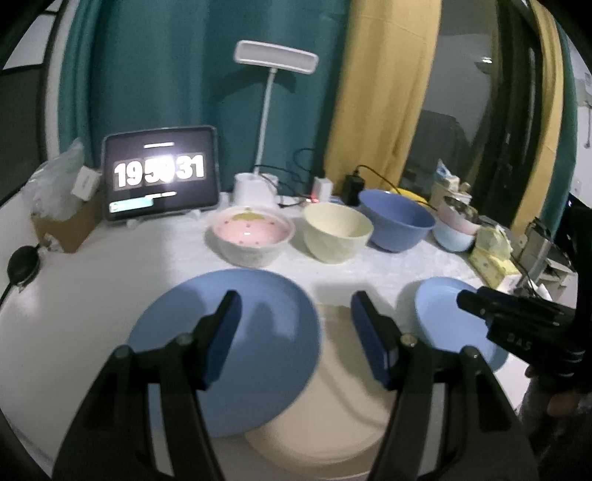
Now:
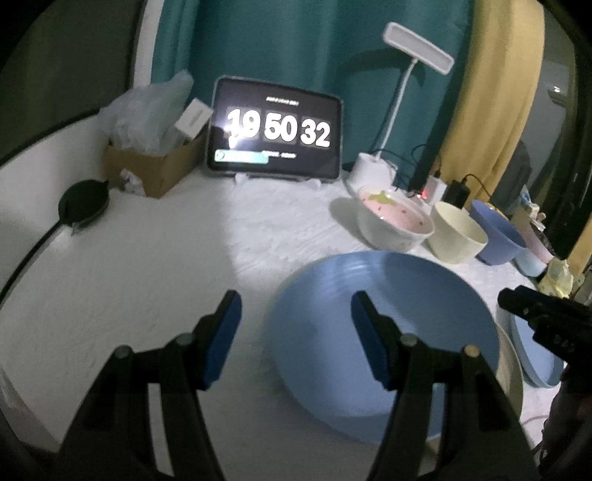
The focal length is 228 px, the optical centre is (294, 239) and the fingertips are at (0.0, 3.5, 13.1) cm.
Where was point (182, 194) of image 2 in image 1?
[90, 246]
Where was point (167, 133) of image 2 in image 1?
[68, 199]
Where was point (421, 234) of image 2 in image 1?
[269, 245]
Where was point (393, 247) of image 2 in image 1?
[249, 263]
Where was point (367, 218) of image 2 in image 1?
[217, 242]
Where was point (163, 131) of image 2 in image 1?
[65, 198]
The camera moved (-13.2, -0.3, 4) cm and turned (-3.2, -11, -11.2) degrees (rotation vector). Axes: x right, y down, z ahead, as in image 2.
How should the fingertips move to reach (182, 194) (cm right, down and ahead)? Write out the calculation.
In image 1: (90, 246)
Lens distortion: too large to triangulate
Depth ≈ 29.9 cm
Right of the camera ≈ -16.3 cm
Down from the camera ≈ -6.5 cm
From the fingertips = (right, down, depth) − fingertips = (-16.3, -6.5, 29.9) − (0.0, 3.5, 13.1) = (-16.3, -10.0, 16.8) cm
Between the fingers? no
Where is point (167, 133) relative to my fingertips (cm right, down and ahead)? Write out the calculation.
In image 1: (68, 199)
Lens distortion: too large to triangulate
Depth ≈ 24.5 cm
Right of the camera ≈ -17.0 cm
Down from the camera ≈ -14.1 cm
From the fingertips = (right, down, depth) − fingertips = (-17.0, -14.1, 24.5) − (0.0, 3.5, 13.1) = (-17.0, -17.6, 11.4) cm
Between the fingers? no
